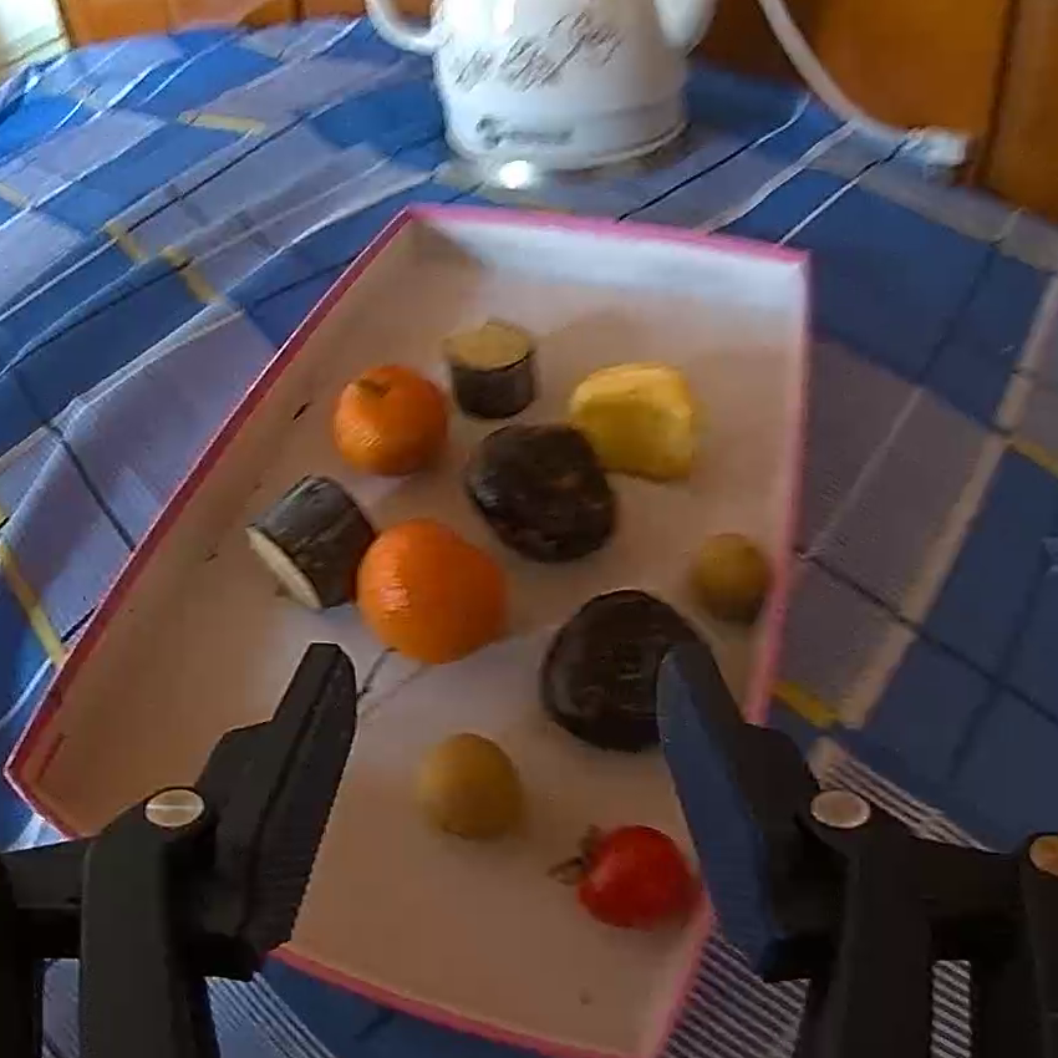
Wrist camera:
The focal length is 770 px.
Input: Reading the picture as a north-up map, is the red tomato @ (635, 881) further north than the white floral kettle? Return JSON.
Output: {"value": "no"}
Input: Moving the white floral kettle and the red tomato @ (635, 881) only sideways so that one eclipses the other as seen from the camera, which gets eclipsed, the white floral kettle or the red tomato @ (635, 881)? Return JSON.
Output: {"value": "the white floral kettle"}
